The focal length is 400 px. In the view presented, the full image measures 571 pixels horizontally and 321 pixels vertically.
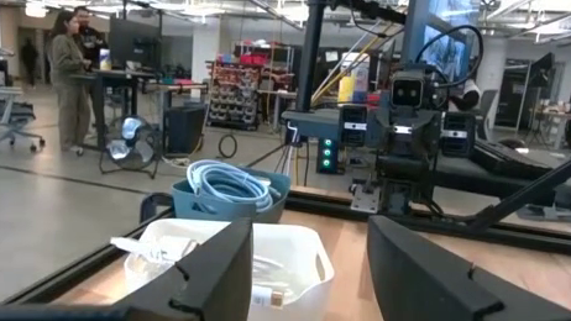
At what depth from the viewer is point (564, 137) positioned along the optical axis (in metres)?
5.026

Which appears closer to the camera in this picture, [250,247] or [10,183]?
[250,247]

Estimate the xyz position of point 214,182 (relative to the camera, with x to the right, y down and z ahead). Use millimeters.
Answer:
(-121, 37, 679)

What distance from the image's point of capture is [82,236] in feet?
9.034

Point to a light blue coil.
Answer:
(230, 187)

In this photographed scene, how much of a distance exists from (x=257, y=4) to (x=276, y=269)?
5645 millimetres

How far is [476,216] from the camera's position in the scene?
0.755 m

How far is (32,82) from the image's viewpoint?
6042 mm

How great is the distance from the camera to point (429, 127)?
1.828 ft

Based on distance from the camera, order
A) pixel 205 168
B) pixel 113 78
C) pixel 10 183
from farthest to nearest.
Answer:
pixel 113 78 → pixel 10 183 → pixel 205 168

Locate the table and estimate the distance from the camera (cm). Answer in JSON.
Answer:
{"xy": [439, 222], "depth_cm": 75.2}

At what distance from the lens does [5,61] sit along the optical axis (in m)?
5.516

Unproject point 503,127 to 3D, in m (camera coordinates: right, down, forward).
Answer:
(2.899, -0.436, 5.380)

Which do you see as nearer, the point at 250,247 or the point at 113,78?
the point at 250,247

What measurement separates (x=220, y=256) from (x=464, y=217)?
2.598ft

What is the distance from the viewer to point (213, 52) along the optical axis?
5823 mm

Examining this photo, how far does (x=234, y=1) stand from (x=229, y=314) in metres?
6.118

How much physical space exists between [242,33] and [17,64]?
134.26 inches

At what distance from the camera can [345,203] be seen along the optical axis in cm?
83.6
